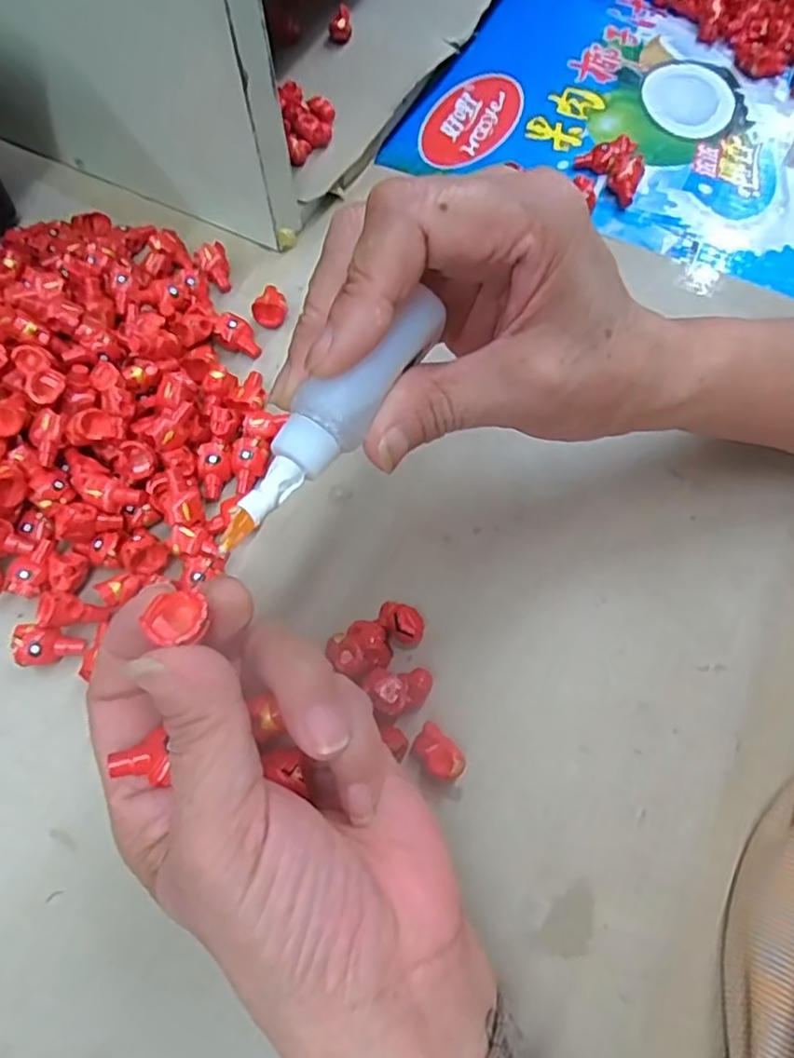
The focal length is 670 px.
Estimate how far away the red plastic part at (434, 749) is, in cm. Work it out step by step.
Edge pixels: (416, 736), (460, 776)
Actual size ≈ 2.2 cm
Size in pixels = √((460 - 416)² + (776 - 736)²) = 59 px
Depth = focal length × actual size / size in pixels = 670 × 2.2 / 59 = 25.0 cm
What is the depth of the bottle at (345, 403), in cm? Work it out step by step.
Edge pixels: (430, 291), (222, 554)
Actual size ≈ 9.2 cm
Size in pixels = √((430 - 222)² + (554 - 291)²) = 335 px
Depth = focal length × actual size / size in pixels = 670 × 9.2 / 335 = 18.4 cm
